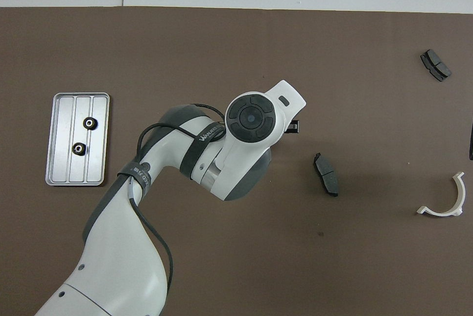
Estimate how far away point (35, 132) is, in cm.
87.5
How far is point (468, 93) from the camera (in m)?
0.898
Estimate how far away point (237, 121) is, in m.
0.479
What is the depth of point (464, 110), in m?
0.894
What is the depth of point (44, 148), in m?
0.863
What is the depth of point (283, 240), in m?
0.850
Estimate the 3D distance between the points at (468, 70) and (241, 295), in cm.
83.8
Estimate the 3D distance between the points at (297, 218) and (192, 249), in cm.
27.7
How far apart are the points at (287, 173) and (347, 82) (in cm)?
29.5
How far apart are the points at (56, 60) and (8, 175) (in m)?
0.322
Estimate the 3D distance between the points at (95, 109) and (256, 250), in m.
0.559
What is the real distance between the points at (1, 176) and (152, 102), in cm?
42.1
